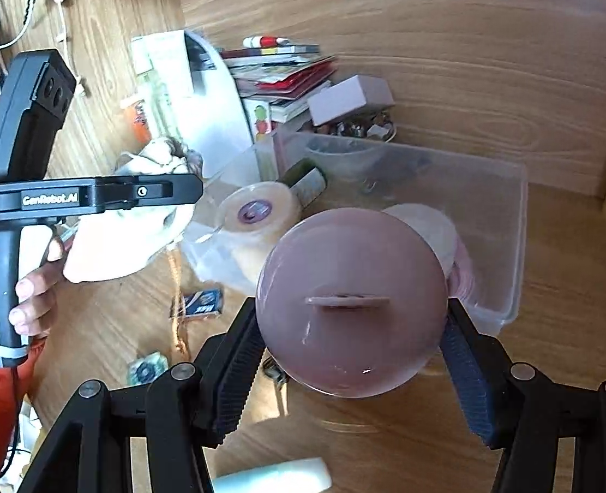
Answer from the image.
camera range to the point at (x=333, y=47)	0.36 metres
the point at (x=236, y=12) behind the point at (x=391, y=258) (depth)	0.30 metres
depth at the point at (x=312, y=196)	0.34 metres
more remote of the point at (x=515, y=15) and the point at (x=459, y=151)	the point at (x=459, y=151)
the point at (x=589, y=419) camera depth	0.05 metres
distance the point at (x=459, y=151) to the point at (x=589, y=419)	0.36 metres
